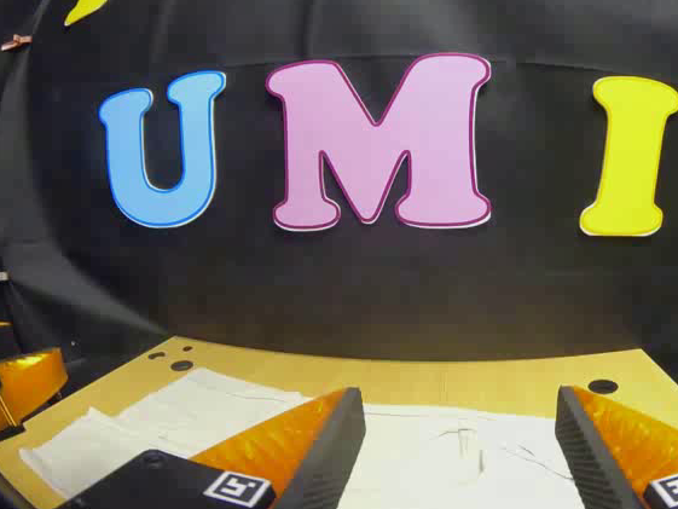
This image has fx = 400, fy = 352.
> Compute the depth of the spot at pixel (493, 475) in camera coordinates.
Its depth is about 15.4 inches.
> Which lies at the greater depth: the spot at pixel (616, 34) or the spot at pixel (218, 166)?
The spot at pixel (218, 166) is further.
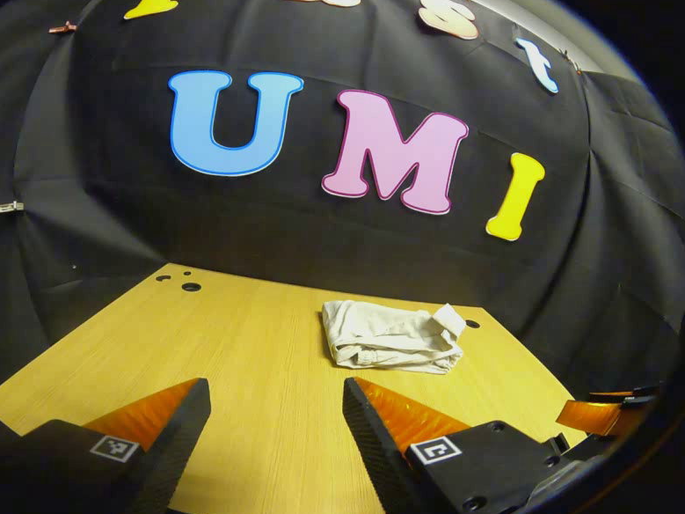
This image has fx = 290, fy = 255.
> Compute the depth of the spot at pixel (375, 172) in camera coordinates.
Its depth is about 26.6 inches.
> Which lies at the greater depth: the spot at pixel (275, 117) or the spot at pixel (439, 260)?
The spot at pixel (439, 260) is further.
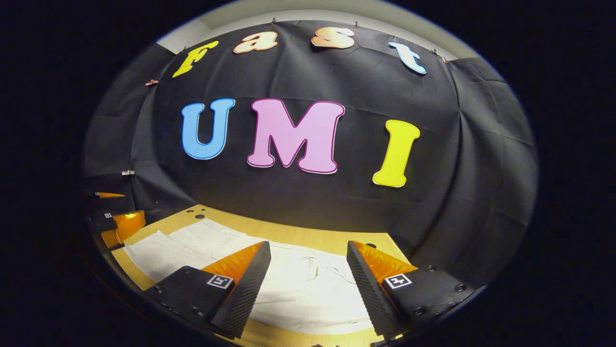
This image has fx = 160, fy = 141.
> Compute the depth of the spot at pixel (203, 127) in camera coordinates.
Its depth is about 21.1 inches.
> Which lies at the greater depth: the spot at pixel (423, 186) or the spot at pixel (205, 242)?
The spot at pixel (423, 186) is further.
